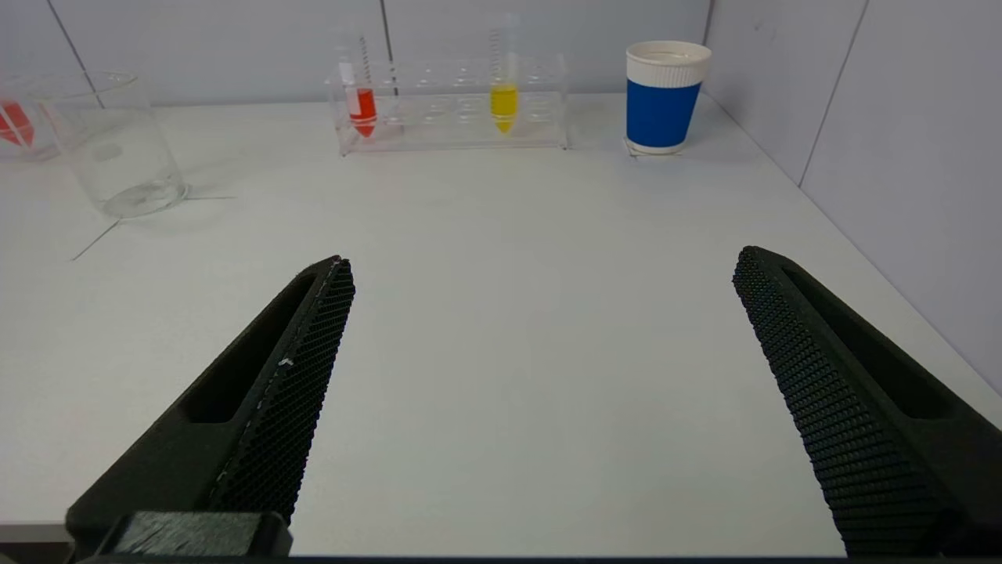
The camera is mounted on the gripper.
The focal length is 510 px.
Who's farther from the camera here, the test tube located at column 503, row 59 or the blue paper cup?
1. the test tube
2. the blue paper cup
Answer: 1
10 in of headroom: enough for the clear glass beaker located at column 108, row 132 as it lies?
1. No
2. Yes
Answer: 2
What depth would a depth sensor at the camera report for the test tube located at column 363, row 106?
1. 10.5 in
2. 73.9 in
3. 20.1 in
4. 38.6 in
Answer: 3
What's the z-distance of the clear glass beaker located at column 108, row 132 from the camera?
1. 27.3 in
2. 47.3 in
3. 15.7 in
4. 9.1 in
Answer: 3
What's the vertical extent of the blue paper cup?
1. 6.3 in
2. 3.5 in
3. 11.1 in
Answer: 2
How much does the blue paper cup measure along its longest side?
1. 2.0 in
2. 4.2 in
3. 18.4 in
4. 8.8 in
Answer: 2
